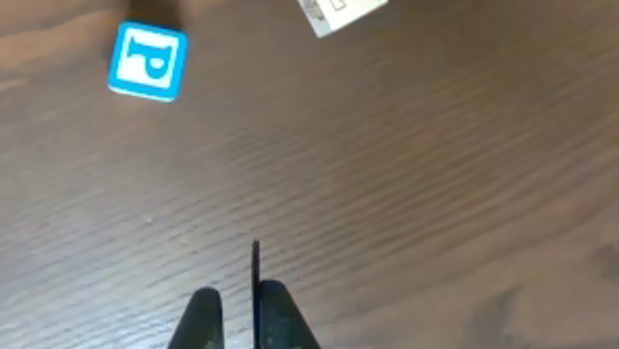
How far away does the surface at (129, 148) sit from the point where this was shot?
12.4 inches from the camera.
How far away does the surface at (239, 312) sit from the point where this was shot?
13.1 inches from the camera.
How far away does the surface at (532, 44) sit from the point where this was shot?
14.3 inches from the camera.
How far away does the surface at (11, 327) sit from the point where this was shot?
12.0 inches from the camera.
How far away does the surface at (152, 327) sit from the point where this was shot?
12.7 inches from the camera.
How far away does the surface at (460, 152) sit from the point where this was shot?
14.0 inches from the camera.
